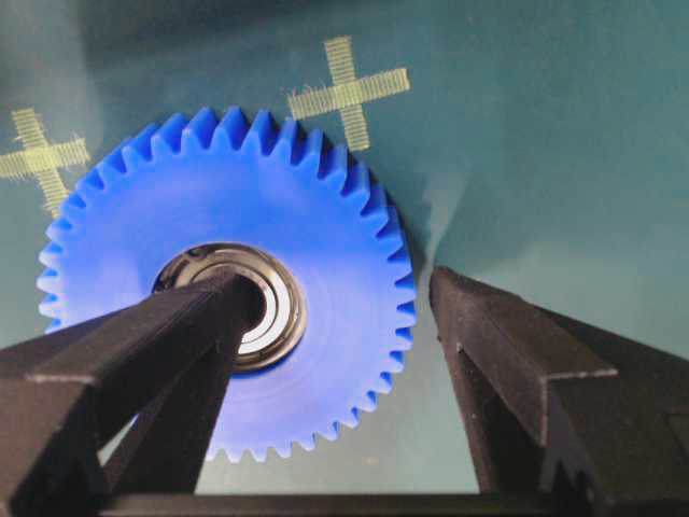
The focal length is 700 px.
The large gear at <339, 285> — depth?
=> 6.0 inches
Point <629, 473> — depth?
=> 3.1 inches
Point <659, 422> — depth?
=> 3.2 inches
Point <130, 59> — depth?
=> 5.8 inches
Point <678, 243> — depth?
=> 6.7 inches
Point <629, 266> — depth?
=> 6.7 inches
